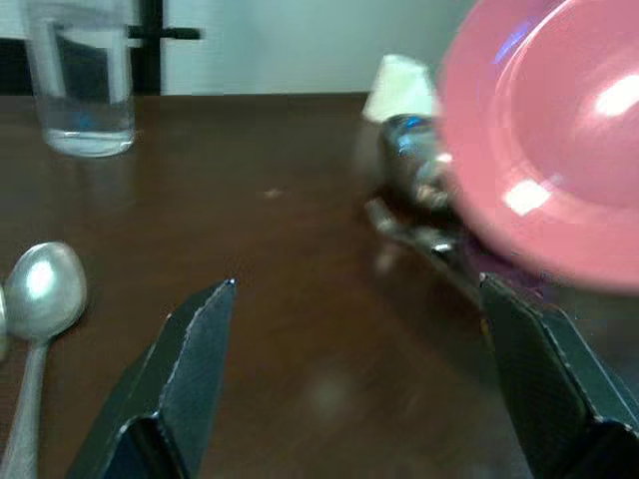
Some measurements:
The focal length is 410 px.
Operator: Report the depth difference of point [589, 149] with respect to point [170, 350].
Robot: around 0.182 m
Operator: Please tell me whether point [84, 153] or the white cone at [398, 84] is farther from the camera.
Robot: the white cone at [398, 84]
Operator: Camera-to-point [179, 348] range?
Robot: around 0.074 m
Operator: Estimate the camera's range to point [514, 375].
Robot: around 0.087 m
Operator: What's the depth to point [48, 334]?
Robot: around 0.245 m
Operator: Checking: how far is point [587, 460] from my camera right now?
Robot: around 0.065 m
